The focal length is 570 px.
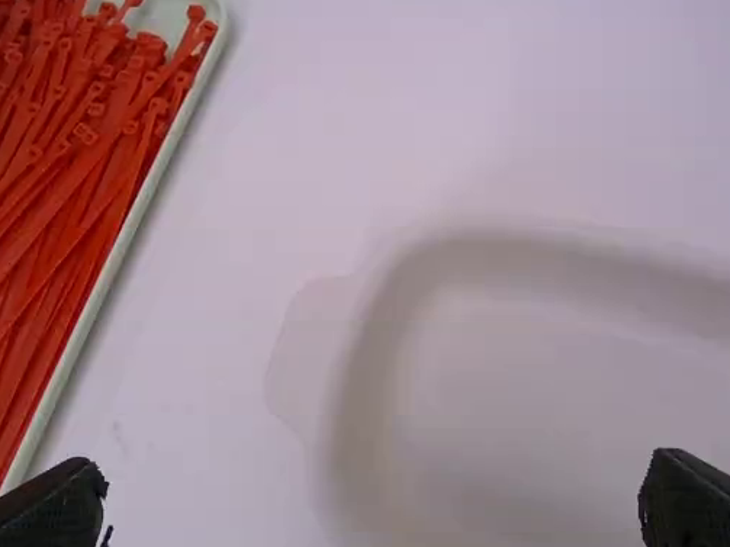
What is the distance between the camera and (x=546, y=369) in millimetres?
241

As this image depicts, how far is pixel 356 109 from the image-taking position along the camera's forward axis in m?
0.308

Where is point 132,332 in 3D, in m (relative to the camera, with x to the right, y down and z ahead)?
(-0.115, 0.029, 0.281)

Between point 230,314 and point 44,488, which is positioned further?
point 230,314

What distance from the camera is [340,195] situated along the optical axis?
0.290m

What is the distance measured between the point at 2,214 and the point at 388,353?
0.217 metres

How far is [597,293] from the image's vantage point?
0.242 m

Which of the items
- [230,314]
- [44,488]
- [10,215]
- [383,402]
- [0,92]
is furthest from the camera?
[0,92]

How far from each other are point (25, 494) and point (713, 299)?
236 mm

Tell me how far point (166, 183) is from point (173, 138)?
0.024 meters

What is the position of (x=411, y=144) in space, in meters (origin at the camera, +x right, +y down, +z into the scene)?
(0.024, -0.067, 0.295)

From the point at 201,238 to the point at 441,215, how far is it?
0.123 m

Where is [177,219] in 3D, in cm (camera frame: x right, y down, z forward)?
(-9.8, -2.8, 30.0)

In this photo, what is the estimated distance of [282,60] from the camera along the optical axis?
12.92 inches

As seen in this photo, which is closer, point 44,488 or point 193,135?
point 44,488

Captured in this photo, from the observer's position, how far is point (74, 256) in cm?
28.9

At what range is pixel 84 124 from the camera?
0.314m

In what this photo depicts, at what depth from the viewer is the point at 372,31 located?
0.326 m

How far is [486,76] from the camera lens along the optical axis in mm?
302

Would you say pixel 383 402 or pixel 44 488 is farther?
pixel 383 402

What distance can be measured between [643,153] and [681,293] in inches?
3.17

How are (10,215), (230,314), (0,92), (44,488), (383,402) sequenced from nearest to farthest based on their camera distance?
(44,488) → (383,402) → (230,314) → (10,215) → (0,92)

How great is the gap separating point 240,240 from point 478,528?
6.84 inches
